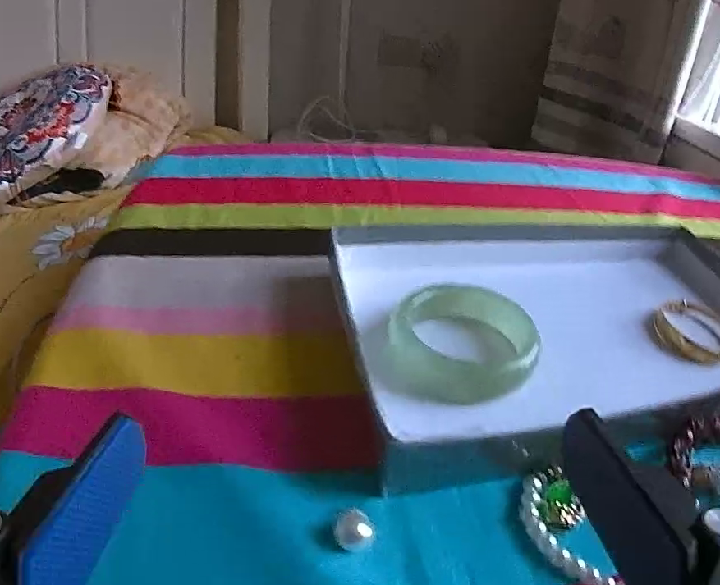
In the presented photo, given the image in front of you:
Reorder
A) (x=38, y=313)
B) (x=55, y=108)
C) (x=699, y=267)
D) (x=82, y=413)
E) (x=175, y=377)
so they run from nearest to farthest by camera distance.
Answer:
1. (x=82, y=413)
2. (x=175, y=377)
3. (x=699, y=267)
4. (x=38, y=313)
5. (x=55, y=108)

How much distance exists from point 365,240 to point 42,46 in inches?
44.18

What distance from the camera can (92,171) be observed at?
76.9cm

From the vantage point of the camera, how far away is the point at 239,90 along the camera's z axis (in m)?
1.074

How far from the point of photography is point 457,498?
0.185 m

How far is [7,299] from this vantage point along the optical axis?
51.9 centimetres

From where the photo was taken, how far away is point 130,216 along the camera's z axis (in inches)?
14.80

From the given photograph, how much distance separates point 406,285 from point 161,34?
100.5 centimetres

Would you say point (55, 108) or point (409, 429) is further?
point (55, 108)

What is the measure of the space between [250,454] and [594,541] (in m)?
0.143

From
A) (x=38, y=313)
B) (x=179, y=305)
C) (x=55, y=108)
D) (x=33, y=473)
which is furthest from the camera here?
(x=55, y=108)

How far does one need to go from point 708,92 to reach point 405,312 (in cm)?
84.7

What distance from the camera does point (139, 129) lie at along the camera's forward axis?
0.883 meters

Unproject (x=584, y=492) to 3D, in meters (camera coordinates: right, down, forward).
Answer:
(0.048, 0.043, 0.094)

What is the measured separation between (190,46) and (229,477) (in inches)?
42.67

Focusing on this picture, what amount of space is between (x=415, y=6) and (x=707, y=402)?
1.099 metres

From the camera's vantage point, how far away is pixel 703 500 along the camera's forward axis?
0.560 feet

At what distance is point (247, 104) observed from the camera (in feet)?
3.572

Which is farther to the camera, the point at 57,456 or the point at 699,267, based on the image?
the point at 699,267

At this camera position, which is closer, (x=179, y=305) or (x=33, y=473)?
(x=33, y=473)

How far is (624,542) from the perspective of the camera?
0.246ft

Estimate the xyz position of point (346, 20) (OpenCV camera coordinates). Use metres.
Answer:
(-0.028, -0.601, 1.005)

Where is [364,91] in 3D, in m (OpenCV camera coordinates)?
(0.013, -0.475, 1.129)
